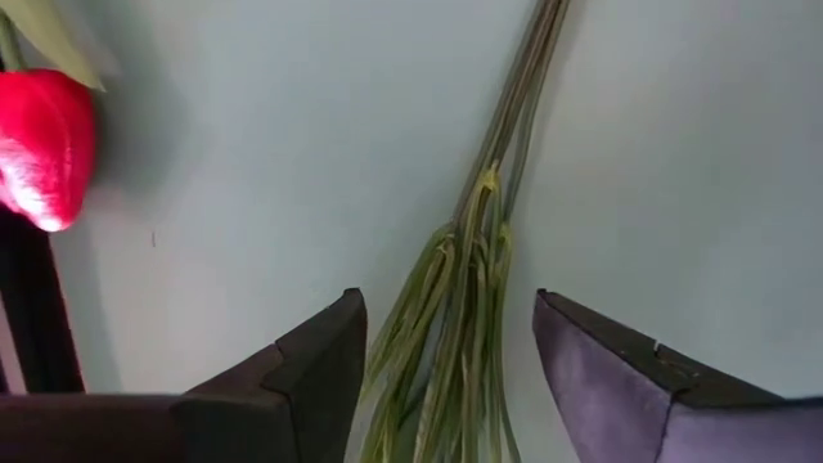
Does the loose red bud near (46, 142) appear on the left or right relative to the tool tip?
left
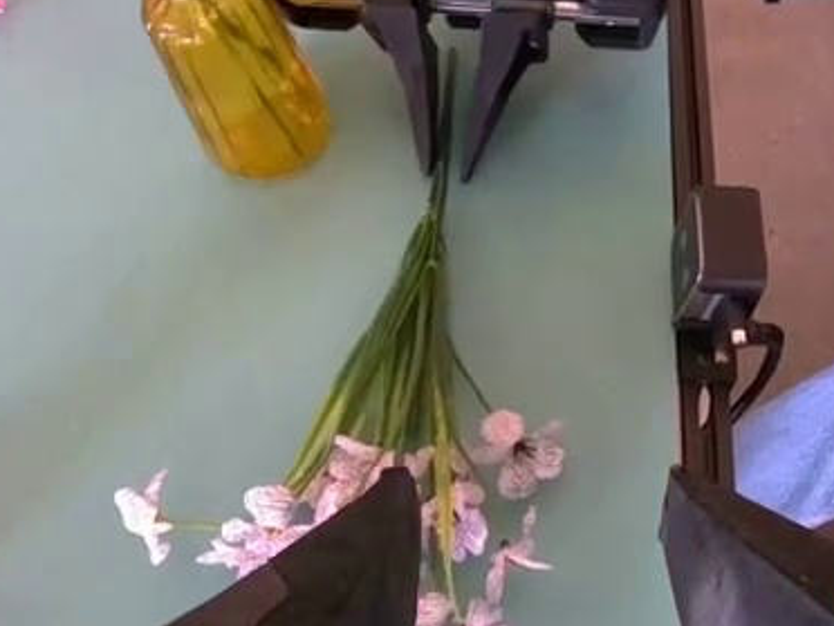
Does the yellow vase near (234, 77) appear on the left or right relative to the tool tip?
left
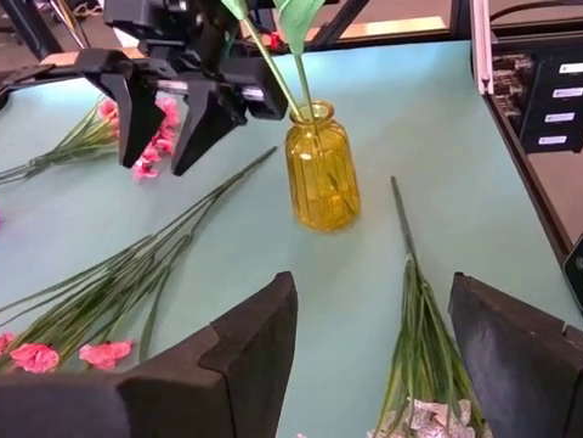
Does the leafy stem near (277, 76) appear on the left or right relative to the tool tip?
left
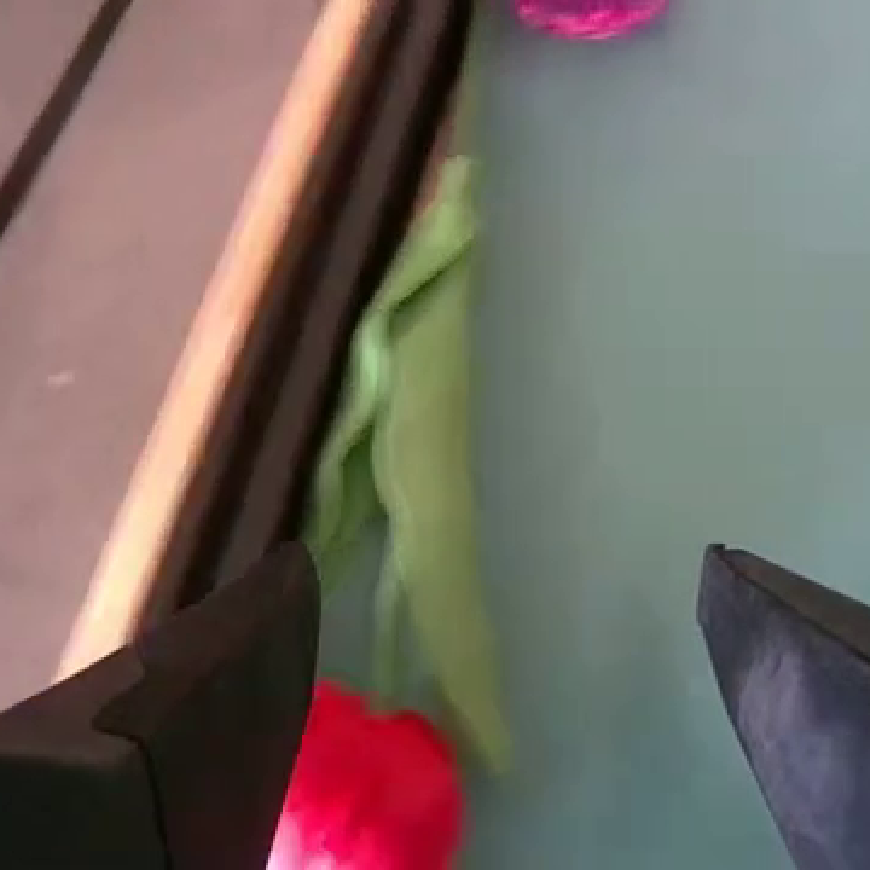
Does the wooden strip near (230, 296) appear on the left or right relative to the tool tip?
left
